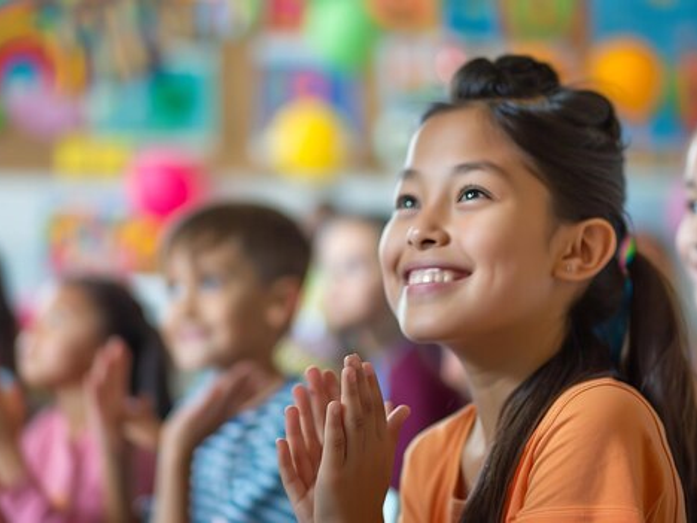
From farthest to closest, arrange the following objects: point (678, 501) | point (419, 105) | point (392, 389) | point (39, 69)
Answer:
point (39, 69), point (392, 389), point (419, 105), point (678, 501)

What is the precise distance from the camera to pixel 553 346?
1.07 meters

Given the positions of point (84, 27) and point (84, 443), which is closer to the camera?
point (84, 443)

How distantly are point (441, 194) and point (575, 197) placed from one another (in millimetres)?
125

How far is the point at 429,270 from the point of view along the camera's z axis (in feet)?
3.37

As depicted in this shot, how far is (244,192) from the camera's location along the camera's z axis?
3736mm

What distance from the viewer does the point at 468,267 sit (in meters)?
1.01

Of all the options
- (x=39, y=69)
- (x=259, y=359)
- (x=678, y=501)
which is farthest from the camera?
(x=39, y=69)

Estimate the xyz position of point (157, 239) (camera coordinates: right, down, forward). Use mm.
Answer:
(-580, -68, 3563)

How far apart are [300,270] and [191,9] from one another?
2.17 meters

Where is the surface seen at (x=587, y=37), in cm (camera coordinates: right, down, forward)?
(82, -77, 402)

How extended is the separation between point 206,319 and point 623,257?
64cm

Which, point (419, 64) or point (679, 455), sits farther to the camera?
point (419, 64)

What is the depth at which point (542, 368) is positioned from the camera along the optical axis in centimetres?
106

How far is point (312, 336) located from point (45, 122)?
107 cm

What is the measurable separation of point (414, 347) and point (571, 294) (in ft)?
3.17

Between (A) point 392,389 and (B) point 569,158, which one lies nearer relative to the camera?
(B) point 569,158

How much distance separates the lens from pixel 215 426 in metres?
1.49

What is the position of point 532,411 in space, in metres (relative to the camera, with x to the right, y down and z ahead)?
(0.16, 0.13, 1.01)

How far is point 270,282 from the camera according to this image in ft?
5.52

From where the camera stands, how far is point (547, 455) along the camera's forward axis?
939mm

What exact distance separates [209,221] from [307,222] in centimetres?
175

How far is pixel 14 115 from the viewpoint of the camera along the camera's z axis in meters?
3.59
